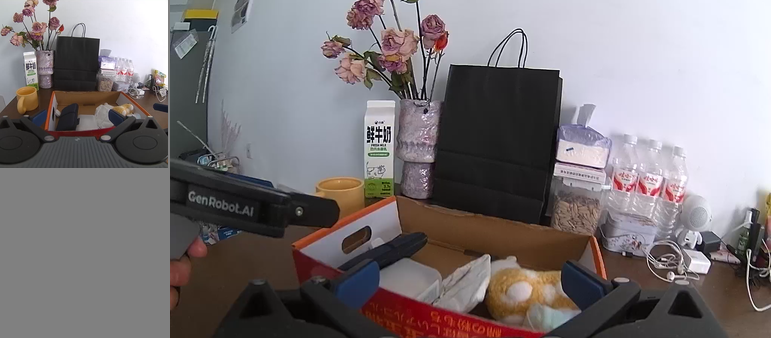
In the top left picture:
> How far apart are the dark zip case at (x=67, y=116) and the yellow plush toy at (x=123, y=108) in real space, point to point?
Around 7.6 in.
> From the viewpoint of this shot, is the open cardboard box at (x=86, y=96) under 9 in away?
No.
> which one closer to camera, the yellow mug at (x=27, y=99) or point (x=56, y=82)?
The yellow mug at (x=27, y=99).
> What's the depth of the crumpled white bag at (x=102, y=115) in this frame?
Around 12.7 in.
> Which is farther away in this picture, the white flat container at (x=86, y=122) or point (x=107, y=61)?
Point (x=107, y=61).
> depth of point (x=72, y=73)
Around 22.6 in.
